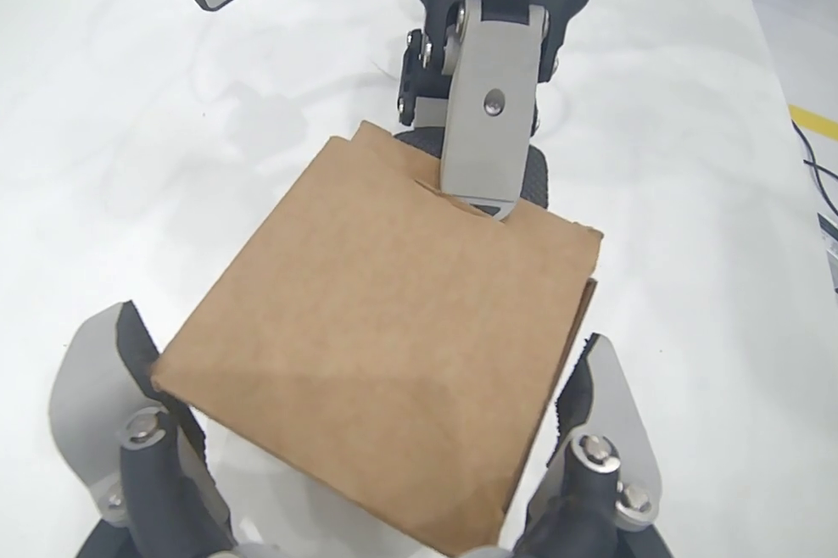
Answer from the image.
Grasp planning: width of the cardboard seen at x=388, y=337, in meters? 0.086 meters
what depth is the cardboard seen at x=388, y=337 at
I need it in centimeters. 9.9 centimeters
